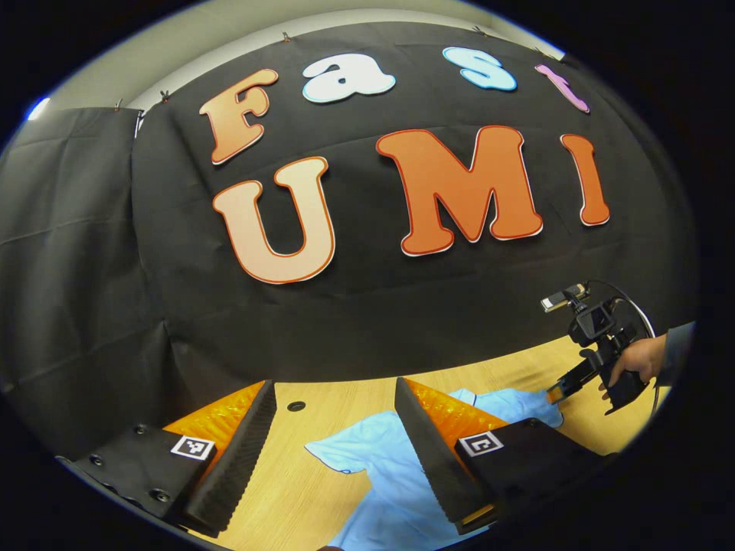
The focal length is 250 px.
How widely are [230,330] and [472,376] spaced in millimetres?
723

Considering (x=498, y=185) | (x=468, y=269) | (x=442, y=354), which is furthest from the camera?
(x=442, y=354)

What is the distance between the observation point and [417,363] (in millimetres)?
650

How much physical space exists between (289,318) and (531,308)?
0.676m

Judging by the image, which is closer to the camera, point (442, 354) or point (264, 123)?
point (264, 123)

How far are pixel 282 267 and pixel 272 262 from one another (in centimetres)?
2.8

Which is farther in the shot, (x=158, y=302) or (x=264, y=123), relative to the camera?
(x=158, y=302)

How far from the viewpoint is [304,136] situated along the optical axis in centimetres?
47.7

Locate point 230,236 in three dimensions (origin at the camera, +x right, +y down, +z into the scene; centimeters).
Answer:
(-36.1, -12.1, 57.4)

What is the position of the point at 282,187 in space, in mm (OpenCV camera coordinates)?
(-194, -239, 523)

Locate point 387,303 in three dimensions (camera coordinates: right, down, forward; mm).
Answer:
(51, 78, 602)

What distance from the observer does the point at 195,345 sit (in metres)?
0.614

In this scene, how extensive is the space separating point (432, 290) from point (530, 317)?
0.321 metres

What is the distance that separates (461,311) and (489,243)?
0.667ft

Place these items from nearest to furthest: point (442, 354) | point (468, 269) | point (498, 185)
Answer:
point (498, 185) → point (468, 269) → point (442, 354)

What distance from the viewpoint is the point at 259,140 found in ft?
1.597

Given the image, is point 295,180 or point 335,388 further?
point 335,388

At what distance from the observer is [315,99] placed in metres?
0.438

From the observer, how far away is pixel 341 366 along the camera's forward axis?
674mm

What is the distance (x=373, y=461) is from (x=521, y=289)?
0.561 meters

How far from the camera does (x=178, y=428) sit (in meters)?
0.064

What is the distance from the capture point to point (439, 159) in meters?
0.466

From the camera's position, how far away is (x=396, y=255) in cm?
55.7
